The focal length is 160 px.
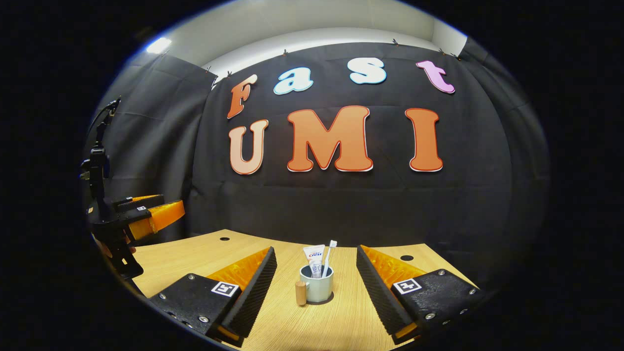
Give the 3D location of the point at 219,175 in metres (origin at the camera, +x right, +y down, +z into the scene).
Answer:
(-0.590, -0.005, 0.889)

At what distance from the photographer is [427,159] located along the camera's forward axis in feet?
1.665

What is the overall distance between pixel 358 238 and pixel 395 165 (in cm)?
38.1

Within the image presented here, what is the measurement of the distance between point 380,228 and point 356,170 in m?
0.298

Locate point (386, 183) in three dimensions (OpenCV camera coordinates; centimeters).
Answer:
(28.8, 3.5, 56.9)

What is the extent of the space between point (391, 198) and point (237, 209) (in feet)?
2.620

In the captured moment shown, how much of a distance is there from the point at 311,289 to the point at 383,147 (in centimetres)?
58.3

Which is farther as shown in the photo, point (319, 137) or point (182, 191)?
point (182, 191)

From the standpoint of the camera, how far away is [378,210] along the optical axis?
0.582m

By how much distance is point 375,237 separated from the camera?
0.587 meters

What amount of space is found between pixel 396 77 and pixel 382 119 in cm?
30.2

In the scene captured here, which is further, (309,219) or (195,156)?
(195,156)

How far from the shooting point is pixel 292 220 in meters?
0.710

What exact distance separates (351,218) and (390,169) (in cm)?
27.6

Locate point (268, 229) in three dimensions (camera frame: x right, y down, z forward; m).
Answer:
(-0.226, 0.316, 0.755)

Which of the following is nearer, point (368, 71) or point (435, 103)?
point (435, 103)

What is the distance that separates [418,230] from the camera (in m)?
0.522

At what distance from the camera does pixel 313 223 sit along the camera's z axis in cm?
67.5

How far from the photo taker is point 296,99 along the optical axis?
705mm

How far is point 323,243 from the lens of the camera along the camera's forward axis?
0.659 m

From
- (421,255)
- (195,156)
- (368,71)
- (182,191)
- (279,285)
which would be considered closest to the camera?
(279,285)

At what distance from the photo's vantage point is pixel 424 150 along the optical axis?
0.510 metres

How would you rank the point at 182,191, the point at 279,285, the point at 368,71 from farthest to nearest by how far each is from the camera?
1. the point at 182,191
2. the point at 368,71
3. the point at 279,285
